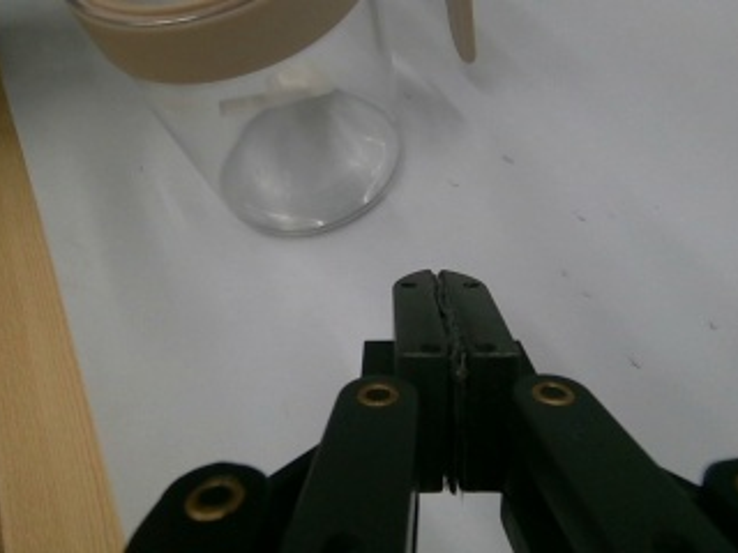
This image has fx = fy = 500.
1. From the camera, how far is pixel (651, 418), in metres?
roughly 0.141 metres
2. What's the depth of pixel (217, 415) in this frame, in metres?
roughly 0.165 metres
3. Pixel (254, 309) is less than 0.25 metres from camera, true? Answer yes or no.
yes
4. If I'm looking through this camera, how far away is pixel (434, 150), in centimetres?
roughly 19.7 centimetres
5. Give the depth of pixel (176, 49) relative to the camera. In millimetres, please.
roughly 113 millimetres
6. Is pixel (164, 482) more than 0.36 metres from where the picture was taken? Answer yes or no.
no
